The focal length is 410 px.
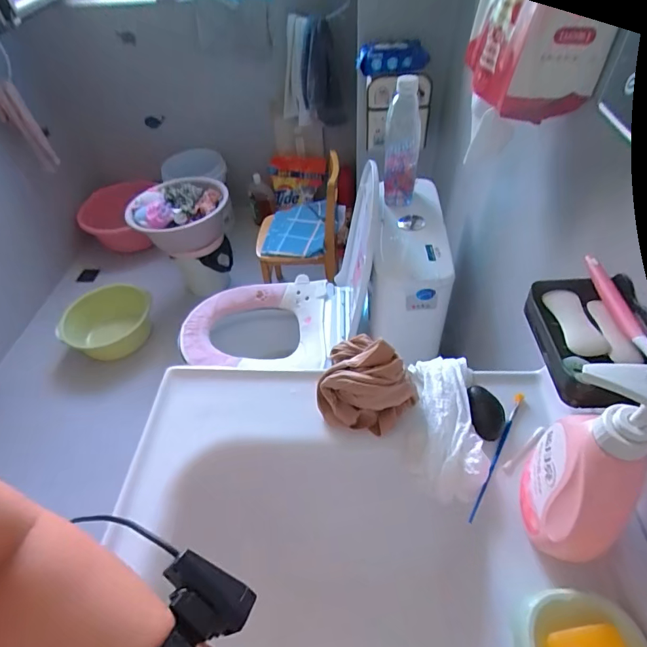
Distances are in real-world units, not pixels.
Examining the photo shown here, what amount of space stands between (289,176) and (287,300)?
1.039 meters

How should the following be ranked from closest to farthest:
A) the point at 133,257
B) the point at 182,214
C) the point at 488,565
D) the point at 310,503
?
1. the point at 488,565
2. the point at 310,503
3. the point at 182,214
4. the point at 133,257

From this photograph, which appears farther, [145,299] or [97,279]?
[97,279]

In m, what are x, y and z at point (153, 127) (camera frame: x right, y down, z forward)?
(-0.955, -1.102, 2.290)

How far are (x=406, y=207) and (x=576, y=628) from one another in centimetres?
77.7

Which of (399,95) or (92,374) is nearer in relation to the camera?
(399,95)

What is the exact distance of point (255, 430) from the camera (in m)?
0.486

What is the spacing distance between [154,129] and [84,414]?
163.6 cm

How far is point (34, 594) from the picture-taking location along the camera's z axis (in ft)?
0.796

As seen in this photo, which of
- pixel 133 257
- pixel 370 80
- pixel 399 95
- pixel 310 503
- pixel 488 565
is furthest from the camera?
pixel 133 257

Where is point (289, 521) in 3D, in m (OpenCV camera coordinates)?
(-0.038, 0.219, 0.451)

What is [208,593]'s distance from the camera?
30.1 cm

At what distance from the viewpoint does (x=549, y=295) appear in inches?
16.19

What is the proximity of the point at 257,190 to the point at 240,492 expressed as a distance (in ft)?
6.134

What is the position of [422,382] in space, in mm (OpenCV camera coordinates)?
(119, 71, 491)

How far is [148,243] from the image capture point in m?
2.212

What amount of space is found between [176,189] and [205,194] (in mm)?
151

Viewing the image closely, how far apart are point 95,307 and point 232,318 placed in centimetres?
84.3

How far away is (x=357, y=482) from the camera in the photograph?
1.469ft

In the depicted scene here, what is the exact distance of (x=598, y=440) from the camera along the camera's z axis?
0.946ft

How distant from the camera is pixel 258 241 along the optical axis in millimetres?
1734

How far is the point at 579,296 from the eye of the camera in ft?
1.322

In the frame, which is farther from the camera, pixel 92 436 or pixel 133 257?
pixel 133 257
